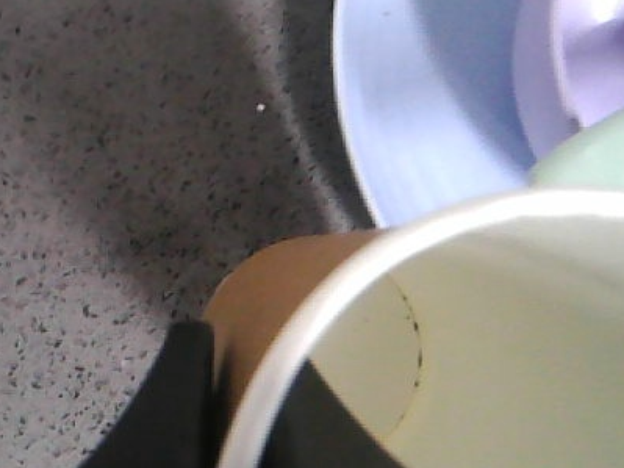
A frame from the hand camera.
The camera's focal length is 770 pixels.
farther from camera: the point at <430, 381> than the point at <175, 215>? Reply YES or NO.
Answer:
NO
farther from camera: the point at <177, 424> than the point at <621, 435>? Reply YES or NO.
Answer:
NO
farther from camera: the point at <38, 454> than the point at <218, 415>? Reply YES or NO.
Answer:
YES
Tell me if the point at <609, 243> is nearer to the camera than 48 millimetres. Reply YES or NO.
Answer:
NO
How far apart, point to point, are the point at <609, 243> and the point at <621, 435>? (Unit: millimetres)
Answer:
41 millimetres
